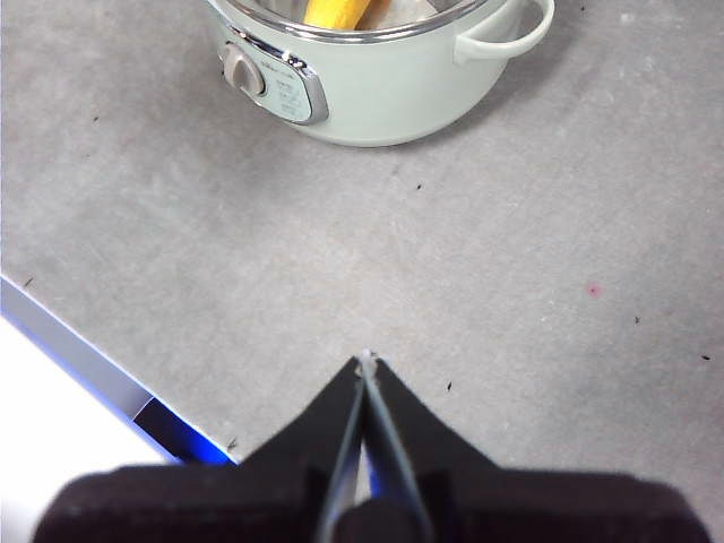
what is distance of the point at (69, 234) to the camera
[cm]
43.2
What depth would a depth sensor at the camera report for the point at (570, 57) in cm?
46.0
Of the two, the point at (11, 95) and the point at (377, 326), which one is farther back?
point at (11, 95)
Would you say the point at (559, 135) sits under 60 cm away from the camera? Return a boolean.
True
Could you estimate how far the point at (679, 137) is from the camera in cm?
42.8
What's the camera depth reading for the point at (212, 303) in cm?
40.7
Can you estimate how far the point at (11, 95) is from the point at (559, 135) in cm?
50.5
Based on this photo, what's the distance between the point at (679, 137) and the point at (212, 303) in cm?
40.8
